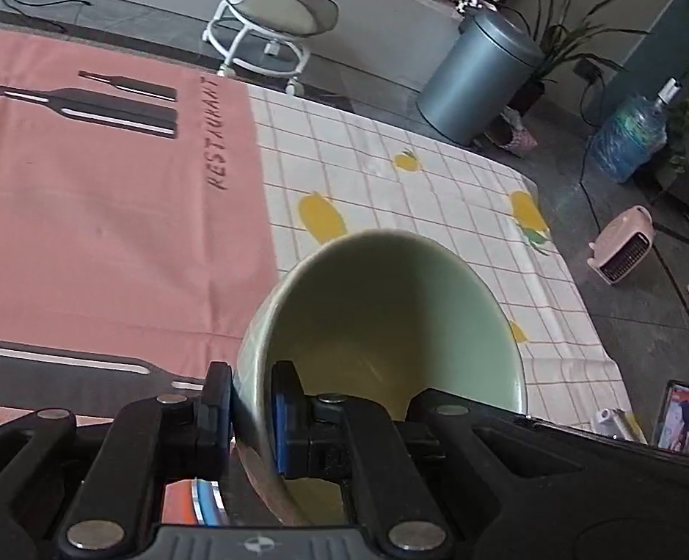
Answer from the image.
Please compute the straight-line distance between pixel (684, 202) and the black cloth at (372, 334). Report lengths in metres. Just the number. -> black cloth not found
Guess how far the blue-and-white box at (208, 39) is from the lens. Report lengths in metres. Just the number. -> no blue-and-white box visible
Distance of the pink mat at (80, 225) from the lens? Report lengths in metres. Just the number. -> 0.4
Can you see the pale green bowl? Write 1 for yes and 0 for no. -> 1
